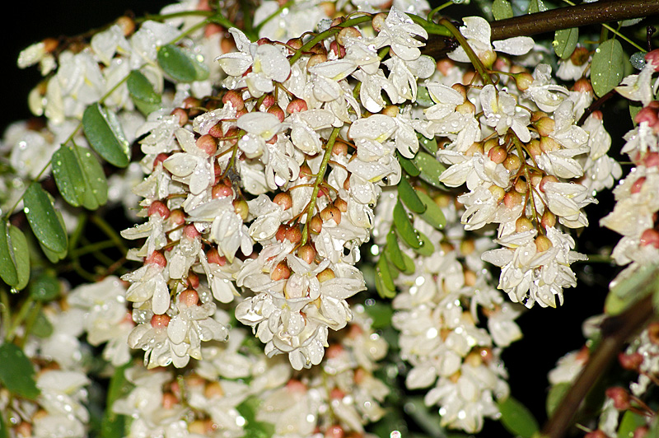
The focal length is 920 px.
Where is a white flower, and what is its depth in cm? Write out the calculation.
Pixel: (483, 40)
Edge pixels: (463, 35), (534, 44)
Span in the image = √((534 − 463)² + (44 − 35)²) = 72 px
True span ≈ 2.5 cm
Depth = focal length × true span ÷ span in the image = 920 × 2.5 ÷ 72 = 31.9 cm
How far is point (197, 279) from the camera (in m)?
0.325
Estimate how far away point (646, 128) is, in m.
0.296
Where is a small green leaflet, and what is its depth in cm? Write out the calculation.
Pixel: (44, 218)
Edge pixels: (30, 184), (59, 252)
Span in the image = √((59 − 30)² + (252 − 184)²) = 74 px
True span ≈ 2.9 cm
Depth = focal length × true span ÷ span in the image = 920 × 2.9 ÷ 74 = 36.1 cm
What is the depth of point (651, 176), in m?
0.287
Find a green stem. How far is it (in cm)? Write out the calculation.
Pixel: (319, 182)
Edge pixels: (300, 245), (335, 128)
Span in the image = √((335 − 300)² + (245 − 128)²) = 122 px
True span ≈ 4.0 cm
Depth = focal length × true span ÷ span in the image = 920 × 4.0 ÷ 122 = 30.2 cm
